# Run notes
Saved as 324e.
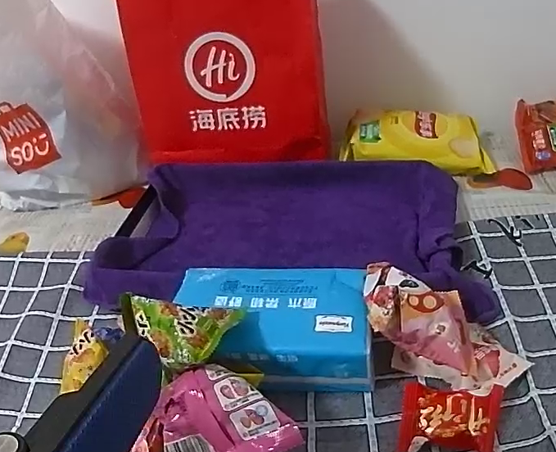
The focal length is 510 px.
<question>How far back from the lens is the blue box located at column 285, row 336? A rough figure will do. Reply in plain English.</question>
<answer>Approximately 35 centimetres.</answer>
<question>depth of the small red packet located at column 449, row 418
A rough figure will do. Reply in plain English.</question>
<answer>About 31 centimetres.</answer>
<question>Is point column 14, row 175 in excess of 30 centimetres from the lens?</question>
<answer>Yes</answer>
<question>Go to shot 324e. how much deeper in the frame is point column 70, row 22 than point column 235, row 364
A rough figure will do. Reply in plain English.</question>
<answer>I'd say 32 centimetres.</answer>
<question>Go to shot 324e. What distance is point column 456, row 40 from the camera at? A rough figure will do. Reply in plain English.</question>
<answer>Close to 62 centimetres.</answer>
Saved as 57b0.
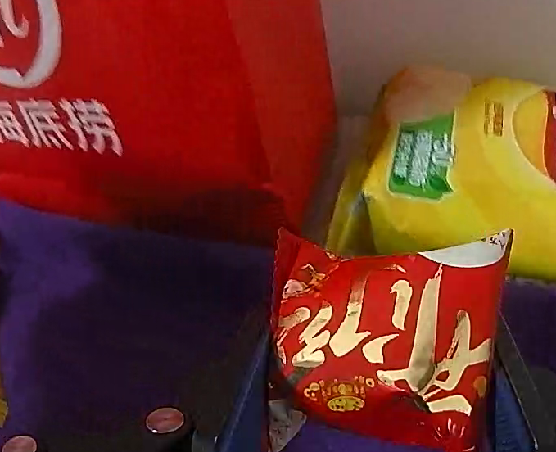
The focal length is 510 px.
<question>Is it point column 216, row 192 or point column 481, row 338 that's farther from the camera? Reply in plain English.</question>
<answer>Point column 216, row 192 sits farther back.</answer>
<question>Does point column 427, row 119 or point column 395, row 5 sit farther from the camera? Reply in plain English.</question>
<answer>It's point column 395, row 5.</answer>
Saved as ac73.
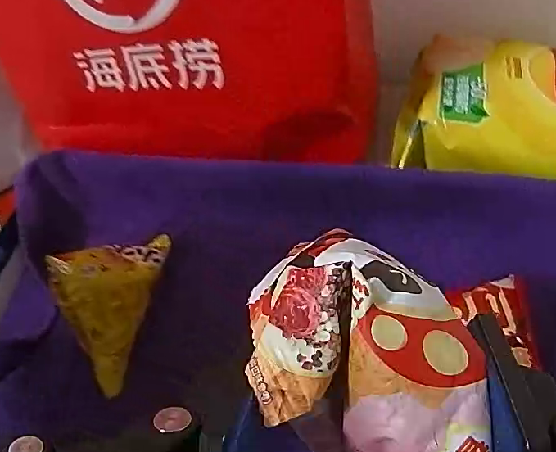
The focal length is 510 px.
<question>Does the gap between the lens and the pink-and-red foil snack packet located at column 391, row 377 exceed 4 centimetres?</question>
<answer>Yes</answer>
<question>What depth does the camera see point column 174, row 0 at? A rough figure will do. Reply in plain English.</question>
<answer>It's roughly 22 centimetres from the lens.</answer>
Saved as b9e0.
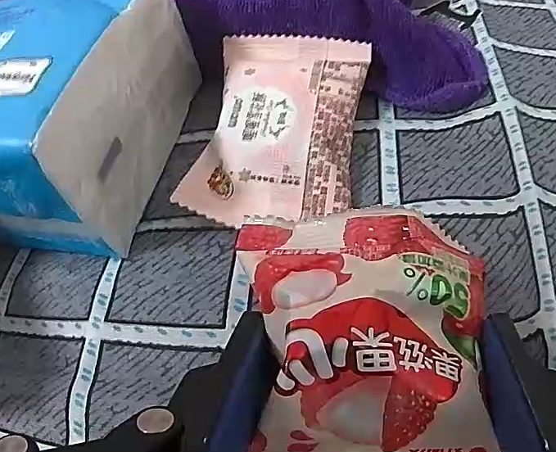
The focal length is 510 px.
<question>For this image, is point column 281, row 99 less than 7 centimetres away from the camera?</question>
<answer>No</answer>
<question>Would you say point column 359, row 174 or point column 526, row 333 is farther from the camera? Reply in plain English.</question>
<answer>The farther one is point column 359, row 174.</answer>
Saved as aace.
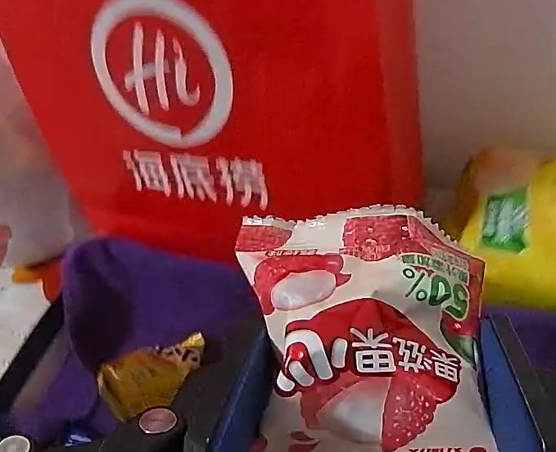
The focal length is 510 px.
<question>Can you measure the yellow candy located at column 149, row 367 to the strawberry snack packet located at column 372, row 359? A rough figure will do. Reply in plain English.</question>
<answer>Around 17 centimetres, point to point.</answer>
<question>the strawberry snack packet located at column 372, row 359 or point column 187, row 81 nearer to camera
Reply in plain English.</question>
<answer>Going with the strawberry snack packet located at column 372, row 359.</answer>
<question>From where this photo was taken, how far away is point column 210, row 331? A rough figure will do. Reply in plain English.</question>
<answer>Approximately 30 centimetres.</answer>
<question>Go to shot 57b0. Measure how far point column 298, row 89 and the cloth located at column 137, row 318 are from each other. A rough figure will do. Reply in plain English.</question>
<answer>Looks like 13 centimetres.</answer>
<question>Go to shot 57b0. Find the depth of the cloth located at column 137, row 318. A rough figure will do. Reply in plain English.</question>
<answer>Somewhere near 24 centimetres.</answer>
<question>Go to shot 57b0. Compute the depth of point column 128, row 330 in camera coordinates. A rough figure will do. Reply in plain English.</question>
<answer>23 centimetres, roughly.</answer>
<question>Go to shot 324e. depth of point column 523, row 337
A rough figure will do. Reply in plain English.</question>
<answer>37 centimetres or so.</answer>
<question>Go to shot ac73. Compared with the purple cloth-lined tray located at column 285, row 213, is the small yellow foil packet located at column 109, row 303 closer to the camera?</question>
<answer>Yes</answer>
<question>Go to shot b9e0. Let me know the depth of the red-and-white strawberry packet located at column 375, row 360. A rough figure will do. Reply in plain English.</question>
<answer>It's roughly 10 centimetres from the lens.</answer>
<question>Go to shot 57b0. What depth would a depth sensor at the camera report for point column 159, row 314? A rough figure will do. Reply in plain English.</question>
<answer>The camera is 24 centimetres from point column 159, row 314.</answer>
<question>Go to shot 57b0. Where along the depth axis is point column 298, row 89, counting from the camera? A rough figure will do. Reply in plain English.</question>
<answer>It's 22 centimetres away.</answer>
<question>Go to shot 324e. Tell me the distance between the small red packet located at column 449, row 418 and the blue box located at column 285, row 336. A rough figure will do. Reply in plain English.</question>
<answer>They're about 13 centimetres apart.</answer>
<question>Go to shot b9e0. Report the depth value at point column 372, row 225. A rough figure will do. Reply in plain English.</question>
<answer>It's about 12 centimetres away.</answer>
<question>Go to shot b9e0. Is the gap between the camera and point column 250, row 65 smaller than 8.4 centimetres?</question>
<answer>No</answer>
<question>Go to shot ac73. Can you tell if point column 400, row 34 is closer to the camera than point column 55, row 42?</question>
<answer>No</answer>
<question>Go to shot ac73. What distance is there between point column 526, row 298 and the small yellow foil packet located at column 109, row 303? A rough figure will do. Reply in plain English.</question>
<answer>Estimated: 19 centimetres.</answer>
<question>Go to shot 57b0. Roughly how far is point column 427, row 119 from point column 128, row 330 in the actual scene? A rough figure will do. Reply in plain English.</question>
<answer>Close to 17 centimetres.</answer>
